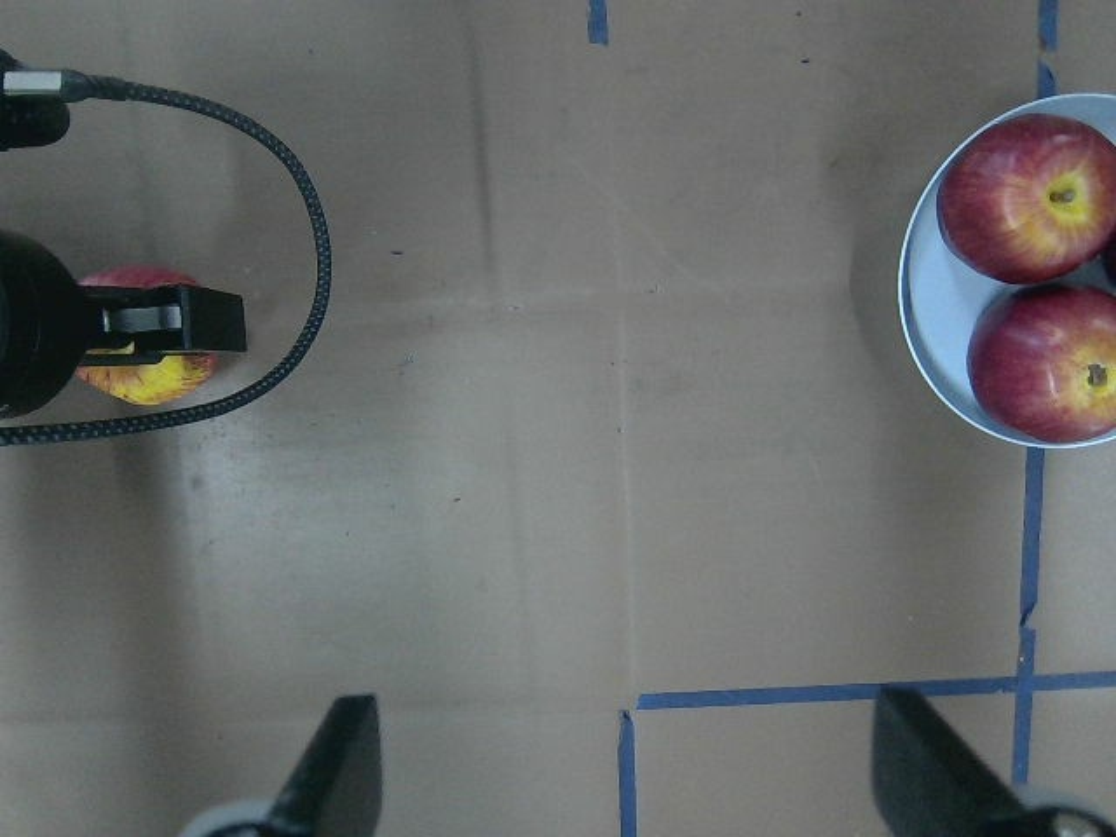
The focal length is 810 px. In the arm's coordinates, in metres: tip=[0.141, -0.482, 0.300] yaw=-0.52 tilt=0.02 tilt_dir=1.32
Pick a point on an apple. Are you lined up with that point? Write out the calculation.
Apple: pixel (1029, 192)
Going straight down, the gripper lands at: (589, 476)
Error right in the image ≈ 0.201 m
Error up in the image ≈ 0.138 m
Image right, in the arm's axes = (cos(yaw), sin(yaw)) = (cos(-0.52), sin(-0.52)) = (0.868, -0.497)
Image up, in the arm's axes = (-sin(yaw), cos(yaw)) = (0.497, 0.868)
Move = error right × image right + error up × image up = 0.201 × (0.868, -0.497) + 0.138 × (0.497, 0.868) = (0.243, 0.020) m
Target = tip + move = (0.141, -0.482) + (0.243, 0.020) = (0.384, -0.462) m
Length of the move = √(0.243² + 0.020²) = 0.244 m
Lined up (within 0.02 m)? 0.244 ≥ 0.02, so no
